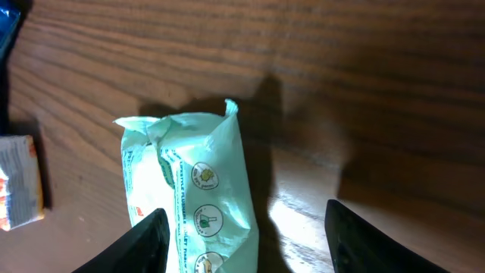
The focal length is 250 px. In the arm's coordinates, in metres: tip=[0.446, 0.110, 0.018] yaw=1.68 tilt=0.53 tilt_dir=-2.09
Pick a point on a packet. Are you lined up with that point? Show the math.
Packet: at (186, 175)
Spot straight below the gripper: (245, 220)
Error right in the image ≈ -0.020 m
Error up in the image ≈ 0.019 m
Image right, in the arm's axes = (cos(yaw), sin(yaw)) = (cos(1.68), sin(1.68)) = (-0.109, 0.994)
Image up, in the arm's axes = (-sin(yaw), cos(yaw)) = (-0.994, -0.109)
Move = error right × image right + error up × image up = -0.020 × (-0.109, 0.994) + 0.019 × (-0.994, -0.109) = (-0.017, -0.022) m
Goal = tip + move = (0.446, 0.110) + (-0.017, -0.022) = (0.429, 0.088) m
Distance to move = √((-0.017)² + (-0.022)²) = 0.028 m
Lined up (within 0.02 m)? 0.028 ≥ 0.02, so no
